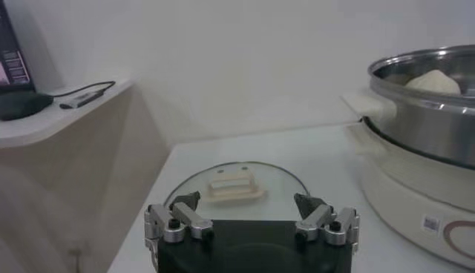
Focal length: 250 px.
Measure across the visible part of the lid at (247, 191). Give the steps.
Actual span ≈ 27.4 cm
Endpoints: (173, 191), (307, 191)
Span in the image = 307 - 173 = 134 px
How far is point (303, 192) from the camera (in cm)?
46.0
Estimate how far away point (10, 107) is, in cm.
43.5
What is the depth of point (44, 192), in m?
0.829
